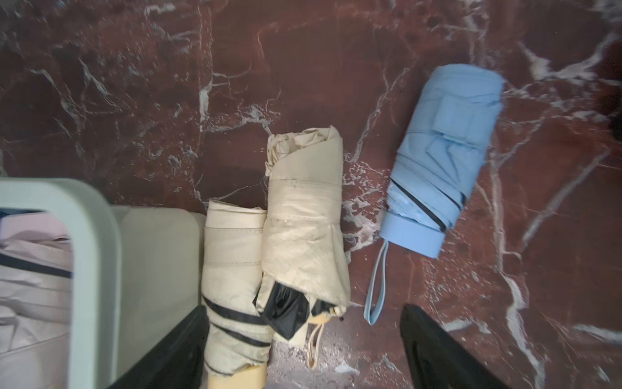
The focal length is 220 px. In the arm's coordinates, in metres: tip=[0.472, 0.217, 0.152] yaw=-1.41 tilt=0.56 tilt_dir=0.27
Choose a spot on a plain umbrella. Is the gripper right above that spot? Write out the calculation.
Plain umbrella: at (303, 219)
Going straight down, the gripper lands at: (312, 273)
Error right in the picture ≈ -0.008 m
Error up in the picture ≈ 0.038 m
Picture right, in the arm's axes = (cos(yaw), sin(yaw)) = (cos(-1.41), sin(-1.41)) = (0.160, -0.987)
Picture up, in the arm's axes = (-sin(yaw), cos(yaw)) = (0.987, 0.160)
Move = error right · picture right + error up · picture up = -0.008 · (0.160, -0.987) + 0.038 · (0.987, 0.160) = (0.036, 0.014) m
Target = tip + move = (0.472, 0.217) + (0.036, 0.014) = (0.508, 0.231) m
Length of the move = √(0.036² + 0.014²) = 0.039 m
Lined up (within 0.02 m)? 0.039 ≥ 0.02, so no
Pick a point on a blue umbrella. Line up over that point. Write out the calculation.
Blue umbrella: at (440, 157)
Going straight down, the gripper lands at: (312, 273)
Error right in the picture ≈ 0.107 m
Error up in the picture ≈ 0.086 m
Picture right, in the arm's axes = (cos(yaw), sin(yaw)) = (cos(-1.41), sin(-1.41)) = (0.160, -0.987)
Picture up, in the arm's axes = (-sin(yaw), cos(yaw)) = (0.987, 0.160)
Move = error right · picture right + error up · picture up = 0.107 · (0.160, -0.987) + 0.086 · (0.987, 0.160) = (0.102, -0.092) m
Target = tip + move = (0.472, 0.217) + (0.102, -0.092) = (0.574, 0.125) m
Length of the move = √(0.102² + (-0.092)²) = 0.137 m
Lined up to begin with (within 0.02 m)? 0.137 ≥ 0.02, so no
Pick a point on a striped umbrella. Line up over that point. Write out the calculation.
Striped umbrella: at (232, 279)
Going straight down, the gripper lands at: (312, 273)
Error right in the picture ≈ -0.071 m
Error up in the picture ≈ -0.012 m
Picture right, in the arm's axes = (cos(yaw), sin(yaw)) = (cos(-1.41), sin(-1.41)) = (0.160, -0.987)
Picture up, in the arm's axes = (-sin(yaw), cos(yaw)) = (0.987, 0.160)
Move = error right · picture right + error up · picture up = -0.071 · (0.160, -0.987) + (-0.012) · (0.987, 0.160) = (-0.023, 0.068) m
Target = tip + move = (0.472, 0.217) + (-0.023, 0.068) = (0.449, 0.285) m
Length of the move = √((-0.023)² + 0.068²) = 0.072 m
Lined up to begin with (within 0.02 m)? 0.072 ≥ 0.02, so no
